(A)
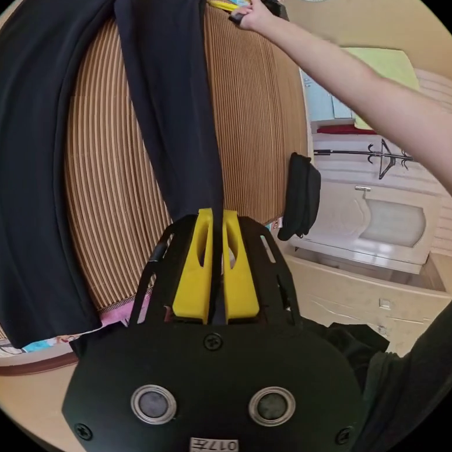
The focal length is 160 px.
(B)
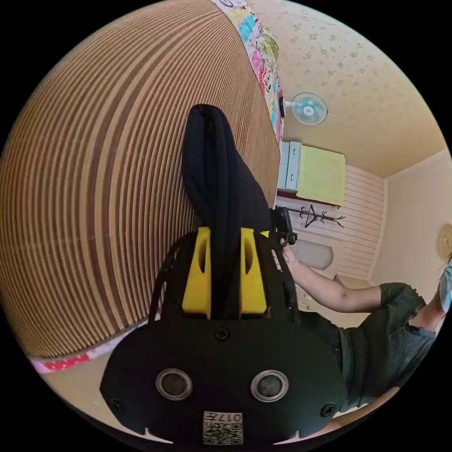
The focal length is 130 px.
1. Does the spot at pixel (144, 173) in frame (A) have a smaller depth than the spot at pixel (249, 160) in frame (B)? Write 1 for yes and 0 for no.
1
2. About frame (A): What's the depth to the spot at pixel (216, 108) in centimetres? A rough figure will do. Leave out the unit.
26
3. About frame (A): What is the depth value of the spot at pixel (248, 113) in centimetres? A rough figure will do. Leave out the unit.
32
